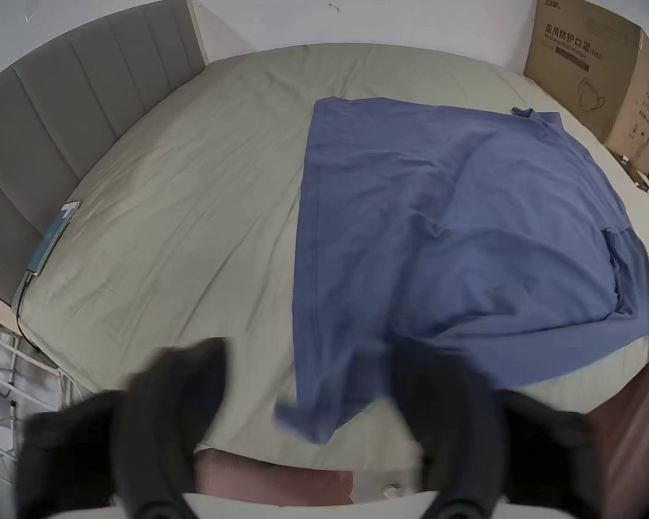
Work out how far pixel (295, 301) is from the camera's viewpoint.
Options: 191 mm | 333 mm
191 mm
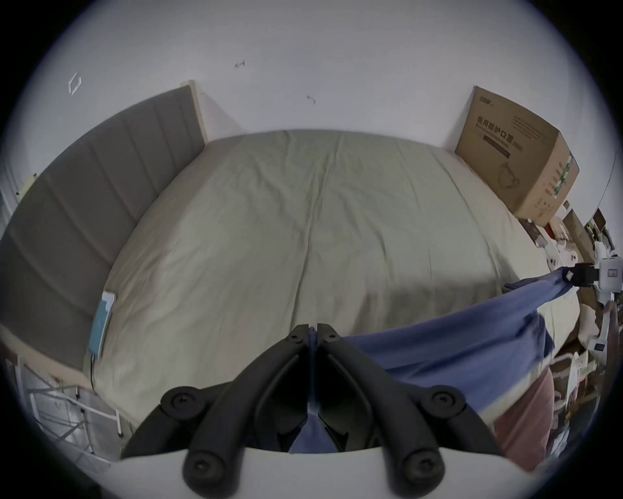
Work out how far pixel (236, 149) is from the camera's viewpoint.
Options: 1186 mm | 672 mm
672 mm
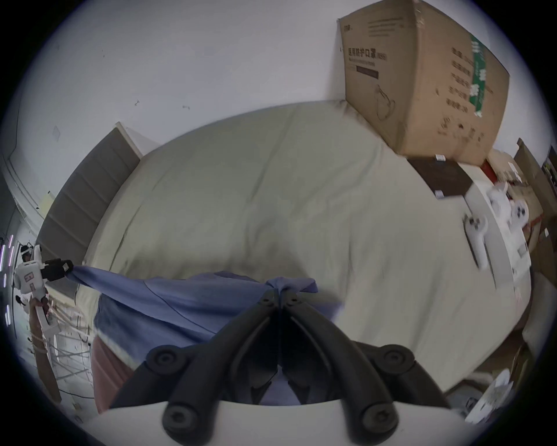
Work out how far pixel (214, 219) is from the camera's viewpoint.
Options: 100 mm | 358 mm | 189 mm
358 mm
